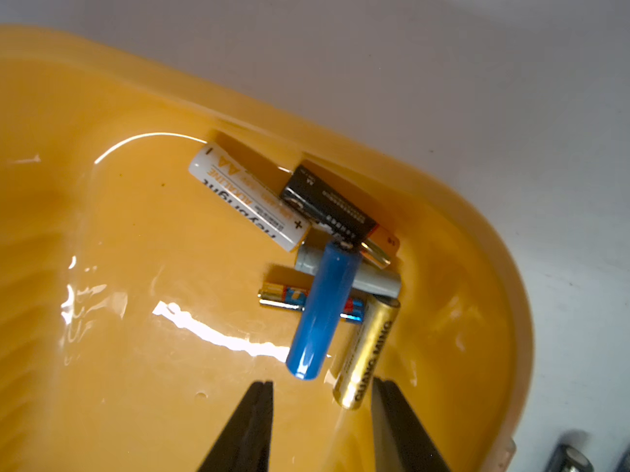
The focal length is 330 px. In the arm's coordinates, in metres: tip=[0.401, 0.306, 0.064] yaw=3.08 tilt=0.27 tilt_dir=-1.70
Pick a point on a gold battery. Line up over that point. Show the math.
Gold battery: at (382, 310)
Where the gripper would land: (318, 342)
Error right in the image ≈ 0.025 m
Error up in the image ≈ 0.008 m
Image right, in the arm's axes = (cos(yaw), sin(yaw)) = (cos(3.08), sin(3.08)) = (-0.998, 0.062)
Image up, in the arm's axes = (-sin(yaw), cos(yaw)) = (-0.062, -0.998)
Move = error right × image right + error up × image up = 0.025 × (-0.998, 0.062) + 0.008 × (-0.062, -0.998) = (-0.025, -0.006) m
Goal = tip + move = (0.401, 0.306) + (-0.025, -0.006) = (0.376, 0.300) m
Distance to move = √((-0.025)² + (-0.006)²) = 0.026 m
Lined up to begin with (within 0.02 m)? 0.026 ≥ 0.02, so no
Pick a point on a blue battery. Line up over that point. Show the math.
Blue battery: at (339, 263)
Where the gripper would land: (318, 342)
Error right in the image ≈ 0.007 m
Error up in the image ≈ 0.029 m
Image right, in the arm's axes = (cos(yaw), sin(yaw)) = (cos(3.08), sin(3.08)) = (-0.998, 0.062)
Image up, in the arm's axes = (-sin(yaw), cos(yaw)) = (-0.062, -0.998)
Move = error right × image right + error up × image up = 0.007 × (-0.998, 0.062) + 0.029 × (-0.062, -0.998) = (-0.009, -0.029) m
Goal = tip + move = (0.401, 0.306) + (-0.009, -0.029) = (0.392, 0.277) m
Distance to move = √((-0.009)² + (-0.029)²) = 0.030 m
Lined up to begin with (within 0.02 m)? 0.030 ≥ 0.02, so no
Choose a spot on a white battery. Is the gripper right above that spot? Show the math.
White battery: at (216, 170)
Where the gripper would land: (318, 342)
Error right in the image ≈ -0.038 m
Error up in the image ≈ 0.059 m
Image right, in the arm's axes = (cos(yaw), sin(yaw)) = (cos(3.08), sin(3.08)) = (-0.998, 0.062)
Image up, in the arm's axes = (-sin(yaw), cos(yaw)) = (-0.062, -0.998)
Move = error right × image right + error up × image up = -0.038 × (-0.998, 0.062) + 0.059 × (-0.062, -0.998) = (0.034, -0.061) m
Goal = tip + move = (0.401, 0.306) + (0.034, -0.061) = (0.435, 0.245) m
Distance to move = √(0.034² + (-0.061)²) = 0.070 m
Lined up (within 0.02 m)? 0.070 ≥ 0.02, so no
